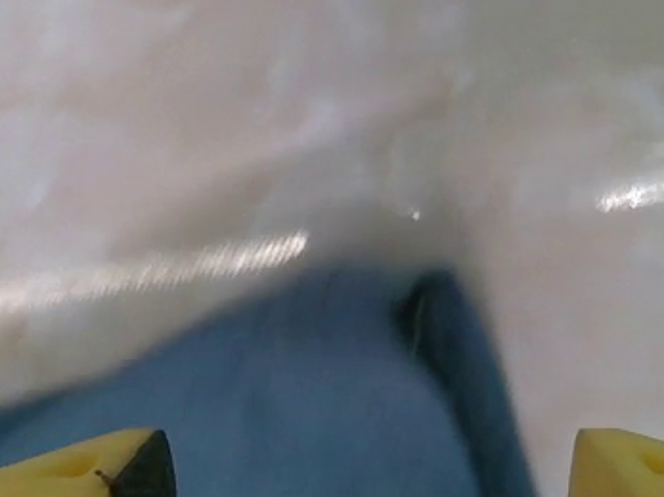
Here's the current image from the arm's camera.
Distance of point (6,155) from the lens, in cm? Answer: roughly 16.5 cm
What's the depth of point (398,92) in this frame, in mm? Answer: roughly 145 mm
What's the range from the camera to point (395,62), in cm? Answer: roughly 14.4 cm
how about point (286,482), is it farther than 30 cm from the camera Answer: no
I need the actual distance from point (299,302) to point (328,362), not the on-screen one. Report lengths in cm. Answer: roughly 1.3 cm
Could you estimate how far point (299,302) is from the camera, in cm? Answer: roughly 15.6 cm
